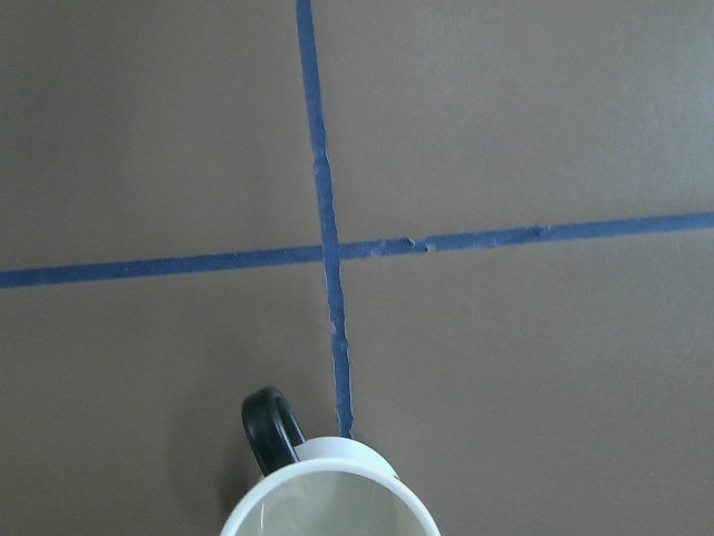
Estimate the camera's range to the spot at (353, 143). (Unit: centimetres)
32.2 centimetres
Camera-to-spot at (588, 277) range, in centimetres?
32.0 centimetres
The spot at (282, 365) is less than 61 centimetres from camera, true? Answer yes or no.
yes
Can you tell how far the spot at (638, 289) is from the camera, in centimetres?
32.0 centimetres
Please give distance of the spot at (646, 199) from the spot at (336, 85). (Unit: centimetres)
20.9 centimetres
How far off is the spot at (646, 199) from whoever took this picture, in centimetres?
32.8 centimetres
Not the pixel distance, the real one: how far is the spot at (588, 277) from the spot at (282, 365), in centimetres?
19.4 centimetres
